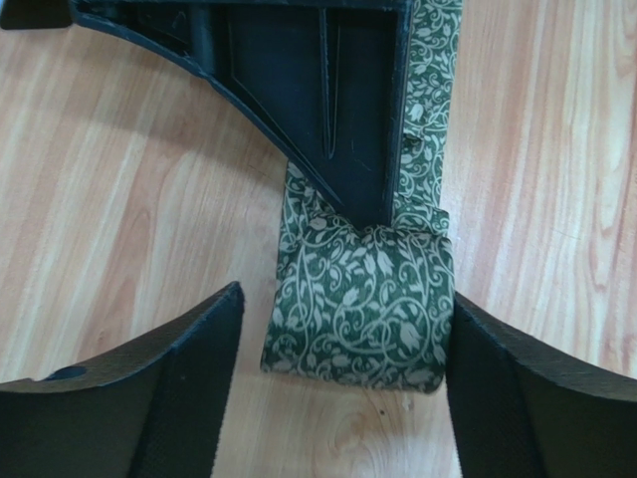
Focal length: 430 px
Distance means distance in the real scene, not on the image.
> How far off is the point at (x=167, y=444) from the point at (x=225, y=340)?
4.3 centimeters.
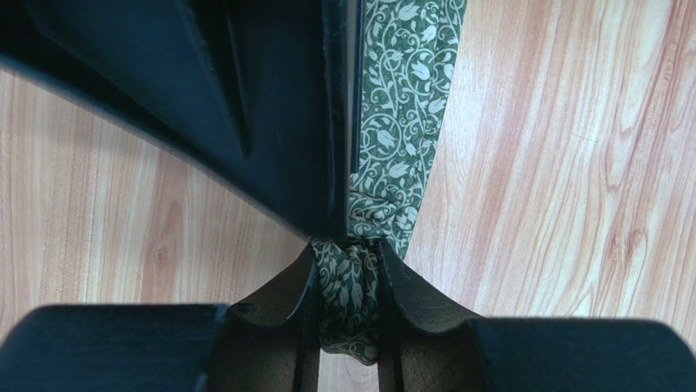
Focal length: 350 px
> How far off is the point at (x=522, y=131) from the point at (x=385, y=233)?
7.7 centimeters.
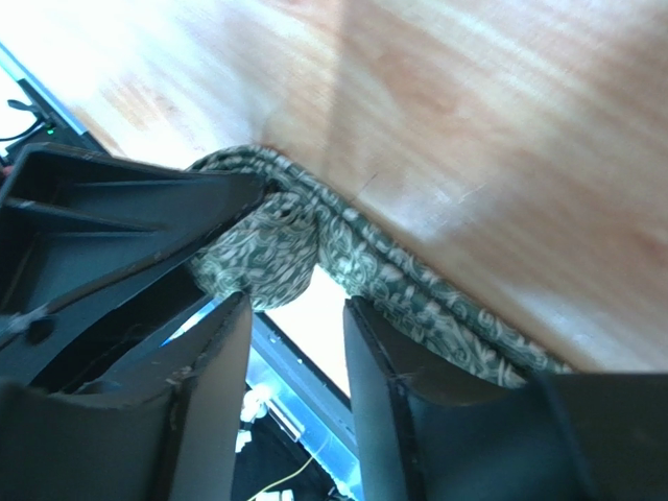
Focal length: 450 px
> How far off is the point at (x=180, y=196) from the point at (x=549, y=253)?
11.0 centimeters.
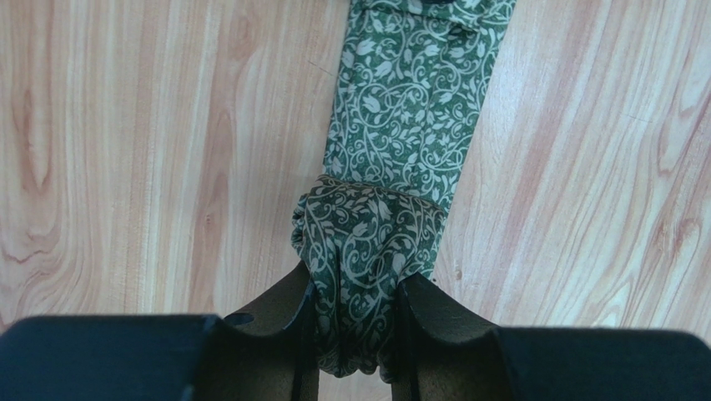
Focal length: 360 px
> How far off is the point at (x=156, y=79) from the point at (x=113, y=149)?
4.1 centimeters.
